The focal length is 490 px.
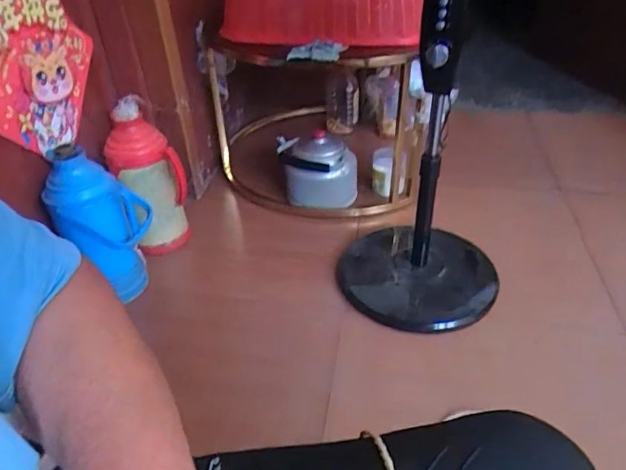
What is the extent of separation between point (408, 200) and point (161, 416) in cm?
117.5

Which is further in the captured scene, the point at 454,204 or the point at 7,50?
the point at 454,204

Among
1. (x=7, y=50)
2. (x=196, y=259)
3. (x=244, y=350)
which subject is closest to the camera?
(x=7, y=50)

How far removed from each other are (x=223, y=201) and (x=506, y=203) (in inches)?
34.15

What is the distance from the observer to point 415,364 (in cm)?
103.2

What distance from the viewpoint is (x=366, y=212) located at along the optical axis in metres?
1.395

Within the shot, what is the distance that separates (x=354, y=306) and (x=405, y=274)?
0.500 ft

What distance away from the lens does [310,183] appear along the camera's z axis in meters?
1.385

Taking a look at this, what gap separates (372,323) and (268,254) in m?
0.327

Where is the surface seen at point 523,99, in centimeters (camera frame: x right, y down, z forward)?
(93.9, -60.5, 218.8)

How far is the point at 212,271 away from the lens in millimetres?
1203

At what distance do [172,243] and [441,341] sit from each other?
70.9 centimetres

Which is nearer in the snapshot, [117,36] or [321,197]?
[117,36]

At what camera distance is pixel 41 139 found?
39.82 inches

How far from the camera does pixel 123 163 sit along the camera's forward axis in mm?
1134

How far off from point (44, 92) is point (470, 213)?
3.769ft

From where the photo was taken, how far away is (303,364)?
3.466ft

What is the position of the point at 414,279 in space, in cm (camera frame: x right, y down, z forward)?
(23.9, 10.4, 115.7)

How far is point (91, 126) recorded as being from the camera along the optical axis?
119.9cm

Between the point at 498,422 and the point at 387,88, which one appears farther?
the point at 387,88

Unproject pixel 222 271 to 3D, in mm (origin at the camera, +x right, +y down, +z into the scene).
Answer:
(-221, 88, 1202)

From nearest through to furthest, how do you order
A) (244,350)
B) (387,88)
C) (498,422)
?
1. (498,422)
2. (244,350)
3. (387,88)

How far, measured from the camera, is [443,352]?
102.9cm
